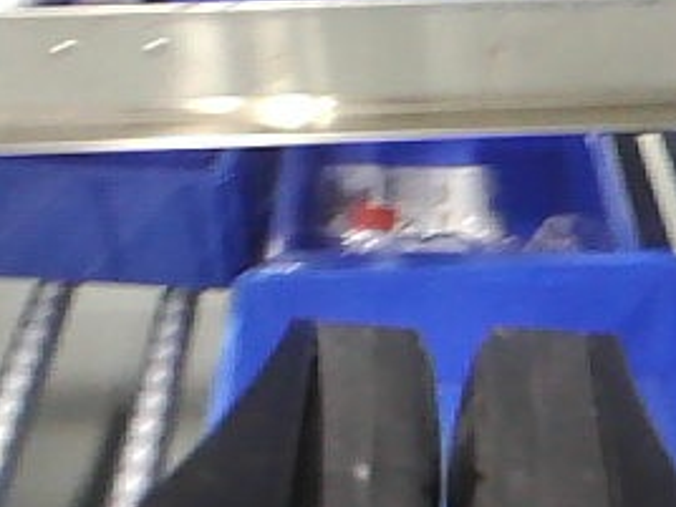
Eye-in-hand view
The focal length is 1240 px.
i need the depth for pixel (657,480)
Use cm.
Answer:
approximately 9.8 cm
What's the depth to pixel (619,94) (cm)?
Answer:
approximately 78.2 cm
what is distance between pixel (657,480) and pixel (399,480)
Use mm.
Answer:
approximately 20 mm
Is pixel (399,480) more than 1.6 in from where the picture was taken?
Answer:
yes
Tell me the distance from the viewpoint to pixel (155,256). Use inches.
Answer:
approximately 55.0 in
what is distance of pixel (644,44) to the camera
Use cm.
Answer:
approximately 75.9 cm
